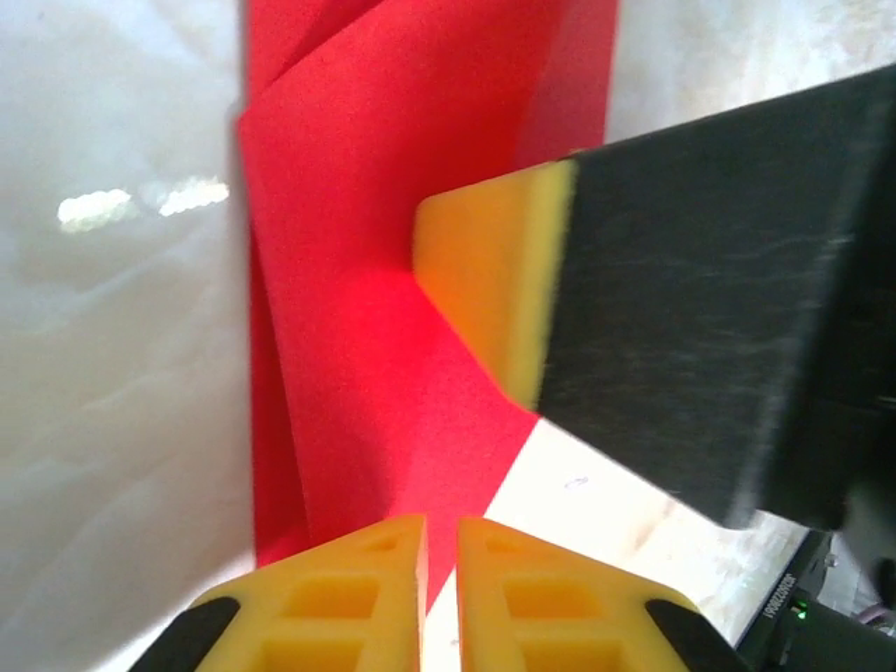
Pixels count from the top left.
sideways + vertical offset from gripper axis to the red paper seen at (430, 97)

Left: 3 millimeters, up: 68 millimeters.

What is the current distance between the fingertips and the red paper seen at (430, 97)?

80 millimeters.

